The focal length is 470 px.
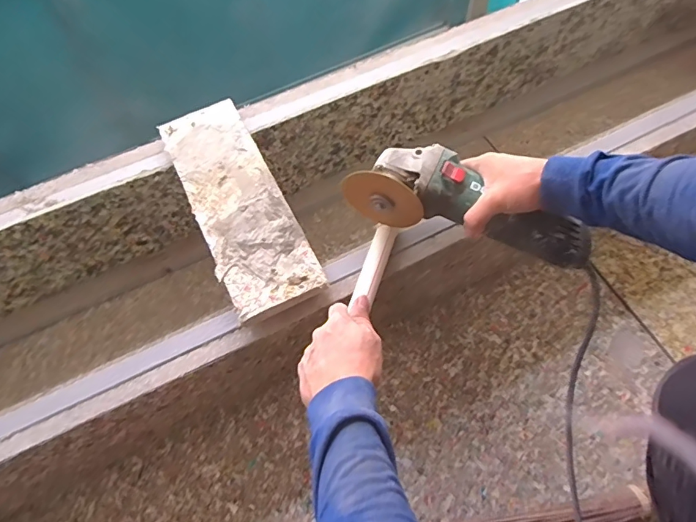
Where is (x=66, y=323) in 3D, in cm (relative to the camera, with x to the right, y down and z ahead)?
(-46.5, 10.4, 77.3)

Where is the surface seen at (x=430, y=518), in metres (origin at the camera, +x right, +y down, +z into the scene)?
(0.111, 0.347, 0.630)

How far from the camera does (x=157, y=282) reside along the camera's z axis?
800 millimetres

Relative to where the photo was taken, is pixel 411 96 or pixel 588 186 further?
pixel 411 96

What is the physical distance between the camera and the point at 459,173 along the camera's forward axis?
1.721 ft

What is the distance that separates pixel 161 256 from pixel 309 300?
368 mm

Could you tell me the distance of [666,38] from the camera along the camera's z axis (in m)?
0.98

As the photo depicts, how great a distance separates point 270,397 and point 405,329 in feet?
0.78

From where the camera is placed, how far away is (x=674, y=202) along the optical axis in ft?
1.27

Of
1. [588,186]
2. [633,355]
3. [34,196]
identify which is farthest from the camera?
[633,355]

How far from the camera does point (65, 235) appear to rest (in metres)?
0.68

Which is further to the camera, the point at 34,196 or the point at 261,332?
the point at 34,196

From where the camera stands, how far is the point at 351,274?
574mm

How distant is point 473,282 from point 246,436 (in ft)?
1.41

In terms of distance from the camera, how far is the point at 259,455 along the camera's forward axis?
0.67 meters

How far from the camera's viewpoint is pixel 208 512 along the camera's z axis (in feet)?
2.10

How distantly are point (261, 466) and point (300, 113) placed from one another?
20.38 inches

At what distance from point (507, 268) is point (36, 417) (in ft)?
2.28

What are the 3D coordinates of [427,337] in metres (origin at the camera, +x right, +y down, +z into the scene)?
(0.128, 0.123, 0.748)

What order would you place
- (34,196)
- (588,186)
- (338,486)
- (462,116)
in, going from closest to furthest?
(338,486)
(588,186)
(34,196)
(462,116)

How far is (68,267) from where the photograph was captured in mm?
732

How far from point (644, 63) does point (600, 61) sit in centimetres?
11.2
